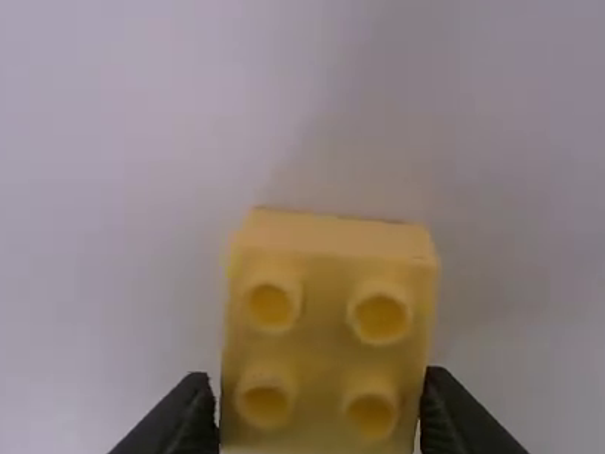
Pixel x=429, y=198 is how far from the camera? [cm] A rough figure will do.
Roughly 10 cm
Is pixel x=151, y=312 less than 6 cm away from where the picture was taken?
No
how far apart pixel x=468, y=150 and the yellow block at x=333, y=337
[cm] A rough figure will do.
Roughly 4 cm
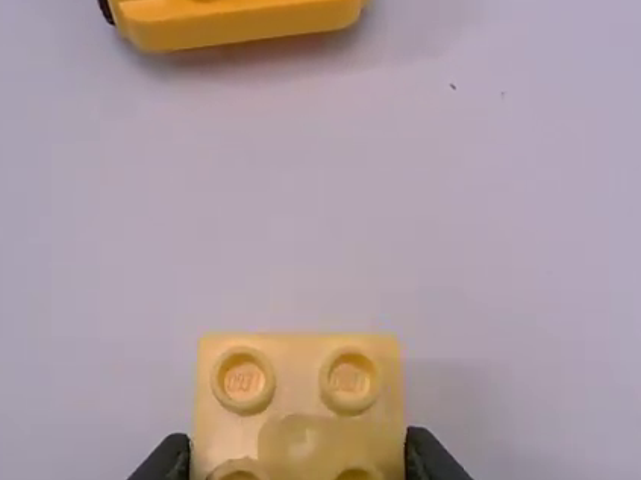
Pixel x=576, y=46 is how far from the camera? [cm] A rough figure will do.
Roughly 14 cm
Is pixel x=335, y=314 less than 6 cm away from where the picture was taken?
No
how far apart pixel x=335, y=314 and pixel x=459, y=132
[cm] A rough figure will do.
Roughly 5 cm
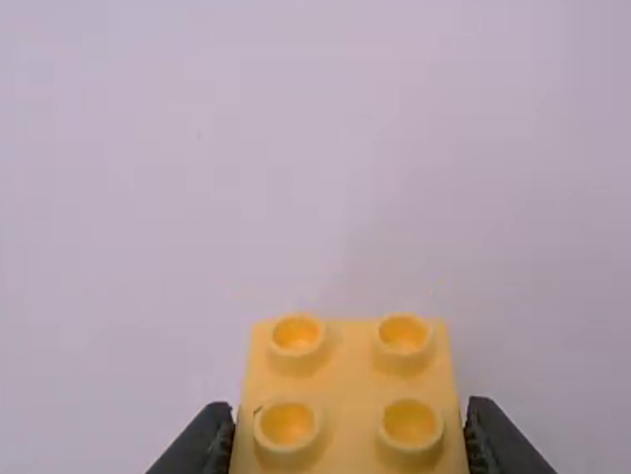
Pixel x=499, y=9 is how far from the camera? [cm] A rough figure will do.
Roughly 16 cm
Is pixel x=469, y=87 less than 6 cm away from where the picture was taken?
No
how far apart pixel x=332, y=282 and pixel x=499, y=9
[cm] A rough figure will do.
Roughly 8 cm
